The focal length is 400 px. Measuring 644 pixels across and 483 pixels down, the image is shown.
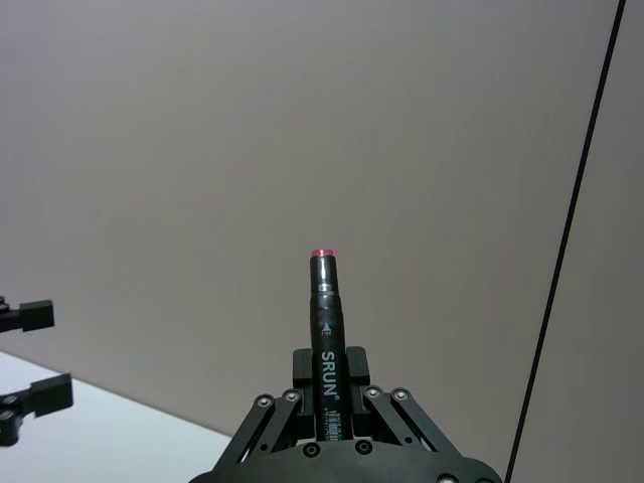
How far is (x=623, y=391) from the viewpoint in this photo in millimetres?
303

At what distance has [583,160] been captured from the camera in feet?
0.960

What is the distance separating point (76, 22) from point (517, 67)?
450 millimetres

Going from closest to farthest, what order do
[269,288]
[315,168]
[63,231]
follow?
[315,168] < [269,288] < [63,231]

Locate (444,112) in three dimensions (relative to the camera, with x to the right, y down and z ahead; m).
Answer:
(0.101, -0.105, 0.321)

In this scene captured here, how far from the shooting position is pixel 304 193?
0.373 metres

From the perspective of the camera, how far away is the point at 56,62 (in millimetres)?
448

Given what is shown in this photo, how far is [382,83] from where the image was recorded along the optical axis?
1.096ft

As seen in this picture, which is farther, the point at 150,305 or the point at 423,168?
the point at 150,305

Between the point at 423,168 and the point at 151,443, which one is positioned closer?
the point at 423,168

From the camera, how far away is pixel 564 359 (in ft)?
1.034

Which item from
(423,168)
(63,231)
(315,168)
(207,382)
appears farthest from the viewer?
(63,231)

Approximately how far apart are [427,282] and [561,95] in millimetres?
176

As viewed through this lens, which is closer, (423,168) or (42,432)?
(423,168)

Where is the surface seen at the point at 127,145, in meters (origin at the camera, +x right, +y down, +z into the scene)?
(-0.213, -0.107, 0.435)

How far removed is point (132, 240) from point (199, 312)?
0.381 ft

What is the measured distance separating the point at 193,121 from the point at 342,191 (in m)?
0.174

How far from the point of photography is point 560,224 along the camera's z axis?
11.93 inches

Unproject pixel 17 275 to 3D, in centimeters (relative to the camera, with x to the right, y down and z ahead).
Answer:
(-40.1, 4.4, 52.1)

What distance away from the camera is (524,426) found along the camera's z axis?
333 mm

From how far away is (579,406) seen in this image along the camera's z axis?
1.036ft

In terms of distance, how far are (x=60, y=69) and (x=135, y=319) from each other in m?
0.299

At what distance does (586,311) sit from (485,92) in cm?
18.8
